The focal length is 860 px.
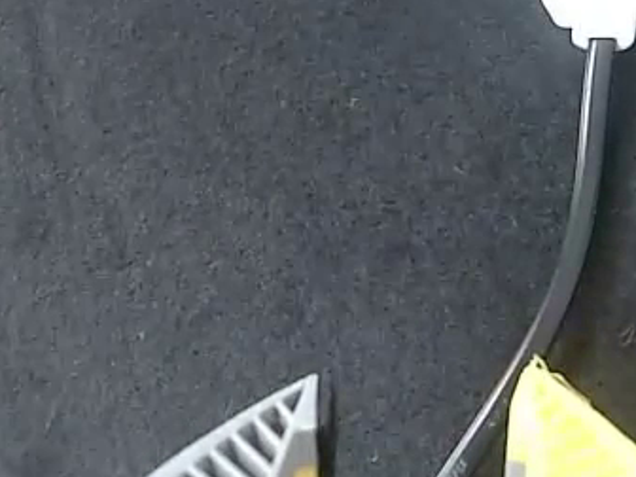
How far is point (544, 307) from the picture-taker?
0.167 m

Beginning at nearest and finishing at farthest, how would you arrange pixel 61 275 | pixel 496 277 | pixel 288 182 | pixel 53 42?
pixel 496 277 → pixel 288 182 → pixel 61 275 → pixel 53 42

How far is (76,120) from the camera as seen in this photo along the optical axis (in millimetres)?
245

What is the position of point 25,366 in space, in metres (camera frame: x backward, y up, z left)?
(-0.224, -0.033, 0.074)

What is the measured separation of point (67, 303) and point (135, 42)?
0.248 feet

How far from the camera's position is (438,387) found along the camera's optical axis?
0.172 metres

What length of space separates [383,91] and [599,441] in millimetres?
112

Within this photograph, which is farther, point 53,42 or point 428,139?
point 53,42

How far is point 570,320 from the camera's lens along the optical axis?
0.164 metres

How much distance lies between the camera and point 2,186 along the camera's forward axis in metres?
0.249

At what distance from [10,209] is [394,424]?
0.132 metres

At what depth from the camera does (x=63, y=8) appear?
0.264 metres

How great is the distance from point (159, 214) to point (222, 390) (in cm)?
5.1

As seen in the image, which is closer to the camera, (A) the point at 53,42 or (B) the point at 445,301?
(B) the point at 445,301

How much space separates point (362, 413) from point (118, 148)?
0.104 meters

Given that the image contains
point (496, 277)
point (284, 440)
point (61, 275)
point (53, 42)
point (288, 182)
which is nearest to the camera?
point (284, 440)

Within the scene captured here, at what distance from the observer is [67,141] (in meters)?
0.244

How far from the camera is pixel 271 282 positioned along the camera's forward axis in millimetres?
198

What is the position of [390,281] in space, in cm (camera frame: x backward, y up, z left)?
(-18.5, -0.9, -1.6)

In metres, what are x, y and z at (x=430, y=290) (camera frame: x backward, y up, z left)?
(-0.180, -0.011, -0.024)

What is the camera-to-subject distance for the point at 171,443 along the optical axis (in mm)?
196
